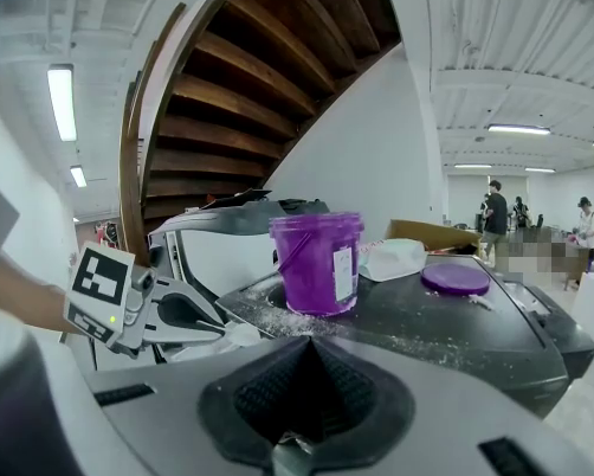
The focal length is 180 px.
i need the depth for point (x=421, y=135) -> I'd estimate 1.15 m.
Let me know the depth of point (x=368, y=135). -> About 1.36 m from the camera.
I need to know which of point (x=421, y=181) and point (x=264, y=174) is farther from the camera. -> My answer is point (x=264, y=174).
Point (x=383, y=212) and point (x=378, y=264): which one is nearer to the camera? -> That's point (x=378, y=264).
